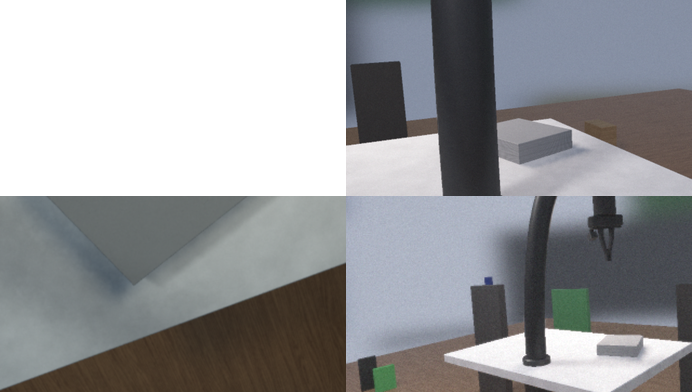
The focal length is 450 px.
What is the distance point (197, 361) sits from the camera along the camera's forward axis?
1.500 metres

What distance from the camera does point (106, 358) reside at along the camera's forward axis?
1.453m

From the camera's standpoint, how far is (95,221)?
0.355m

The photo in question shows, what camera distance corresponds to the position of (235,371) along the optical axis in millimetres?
1536

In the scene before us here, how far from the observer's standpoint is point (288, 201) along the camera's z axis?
0.404 meters
